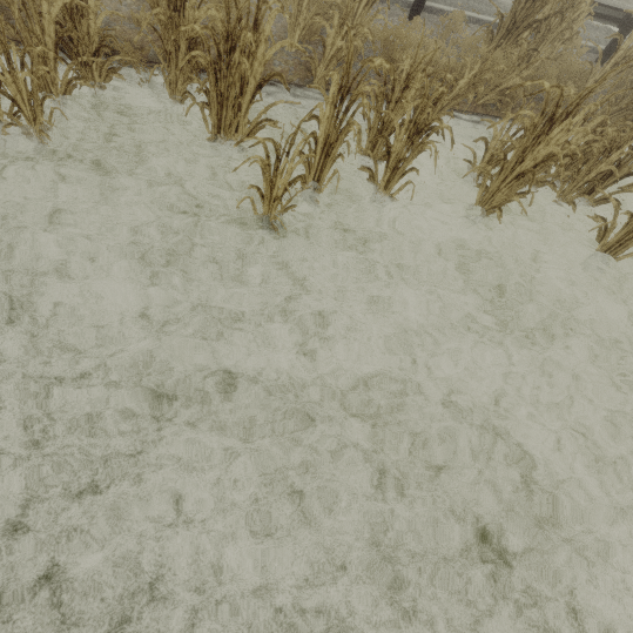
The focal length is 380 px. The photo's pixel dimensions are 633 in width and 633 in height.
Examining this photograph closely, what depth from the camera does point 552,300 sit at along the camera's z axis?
4799 mm

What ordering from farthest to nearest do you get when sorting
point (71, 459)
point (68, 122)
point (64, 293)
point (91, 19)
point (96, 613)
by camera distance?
point (68, 122)
point (91, 19)
point (64, 293)
point (71, 459)
point (96, 613)

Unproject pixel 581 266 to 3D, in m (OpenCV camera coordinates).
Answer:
(3.49, -0.68, 5.17)

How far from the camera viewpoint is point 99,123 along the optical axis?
426 cm

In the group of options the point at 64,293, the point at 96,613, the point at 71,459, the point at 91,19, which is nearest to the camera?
the point at 96,613

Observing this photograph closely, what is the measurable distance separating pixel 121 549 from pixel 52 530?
43 cm

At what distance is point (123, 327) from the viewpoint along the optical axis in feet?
9.98

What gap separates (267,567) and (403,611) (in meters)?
0.95

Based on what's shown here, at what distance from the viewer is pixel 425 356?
3.78m

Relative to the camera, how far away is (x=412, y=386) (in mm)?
3545

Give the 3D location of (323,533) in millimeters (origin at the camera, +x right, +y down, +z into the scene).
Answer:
(42, 1515, 2677)

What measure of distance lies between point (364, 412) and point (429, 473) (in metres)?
0.69

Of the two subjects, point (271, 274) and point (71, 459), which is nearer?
point (71, 459)

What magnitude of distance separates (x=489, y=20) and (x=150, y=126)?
832 cm

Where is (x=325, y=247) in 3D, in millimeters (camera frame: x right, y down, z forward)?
(96, -785, 4224)

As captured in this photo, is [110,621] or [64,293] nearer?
[110,621]

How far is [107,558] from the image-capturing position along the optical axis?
2.25 metres

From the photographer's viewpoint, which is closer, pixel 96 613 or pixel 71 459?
pixel 96 613

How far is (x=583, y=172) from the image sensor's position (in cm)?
514

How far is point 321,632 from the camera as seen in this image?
7.81ft

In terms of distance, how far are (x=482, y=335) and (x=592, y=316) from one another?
176 cm

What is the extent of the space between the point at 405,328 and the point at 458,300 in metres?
0.88

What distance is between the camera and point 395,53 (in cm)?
551
